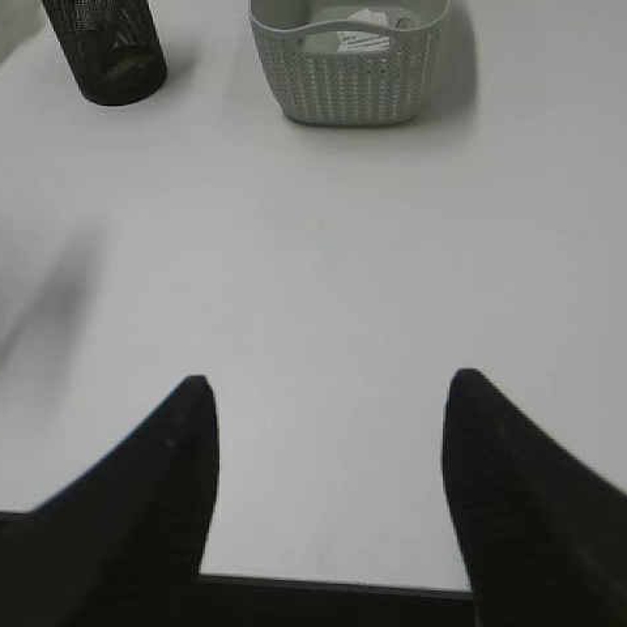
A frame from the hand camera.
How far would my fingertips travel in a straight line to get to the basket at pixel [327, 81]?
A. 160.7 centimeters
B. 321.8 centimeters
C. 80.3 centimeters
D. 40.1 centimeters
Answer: D.
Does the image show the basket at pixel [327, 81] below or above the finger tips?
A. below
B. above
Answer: B.
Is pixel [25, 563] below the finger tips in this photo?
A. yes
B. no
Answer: A.
